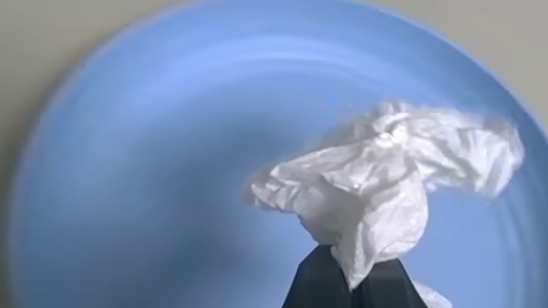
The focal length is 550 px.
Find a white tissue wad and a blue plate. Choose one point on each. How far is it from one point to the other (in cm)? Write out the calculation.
White tissue wad: at (386, 181), depth ≈ 11.8 cm
Blue plate: at (142, 280), depth ≈ 18.2 cm
Difference in the image plane ≈ 7.6 cm
Depth difference = 18.2 - 11.8 = 6.4 cm
Distance = √(difference in the image plane² + depth difference²) = √(7.6² + 6.4²) = 9.9 cm
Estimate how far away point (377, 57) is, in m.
0.229
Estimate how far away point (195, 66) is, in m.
0.207
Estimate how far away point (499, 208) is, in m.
0.223
